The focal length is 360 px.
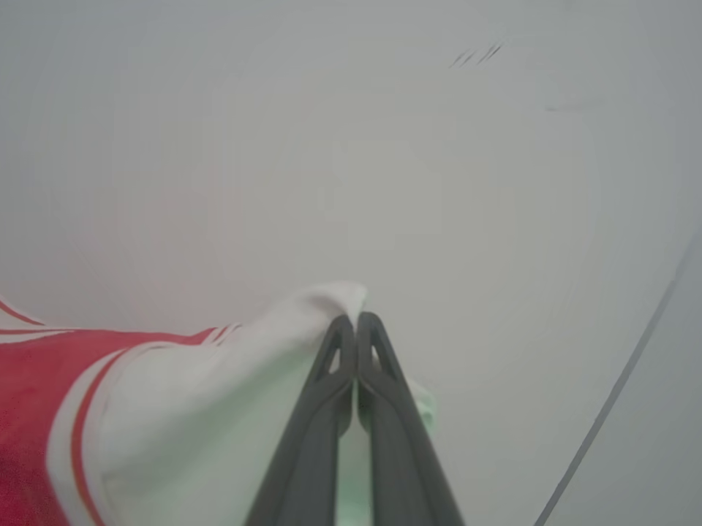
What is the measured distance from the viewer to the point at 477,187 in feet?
1.270

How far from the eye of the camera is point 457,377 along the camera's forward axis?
39.6cm

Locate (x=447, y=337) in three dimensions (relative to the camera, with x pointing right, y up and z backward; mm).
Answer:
(106, -82, -398)

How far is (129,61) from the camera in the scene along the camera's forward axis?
407mm

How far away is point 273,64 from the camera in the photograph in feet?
1.343

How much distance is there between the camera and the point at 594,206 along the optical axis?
37.4 cm

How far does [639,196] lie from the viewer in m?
0.374

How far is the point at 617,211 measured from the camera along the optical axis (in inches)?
14.73

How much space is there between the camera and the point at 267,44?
408 mm

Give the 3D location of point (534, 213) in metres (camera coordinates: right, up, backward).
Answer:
(0.194, 0.052, -0.382)

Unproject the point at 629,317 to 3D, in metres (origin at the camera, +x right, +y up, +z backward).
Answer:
(0.290, -0.057, -0.373)

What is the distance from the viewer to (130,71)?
41.0 centimetres
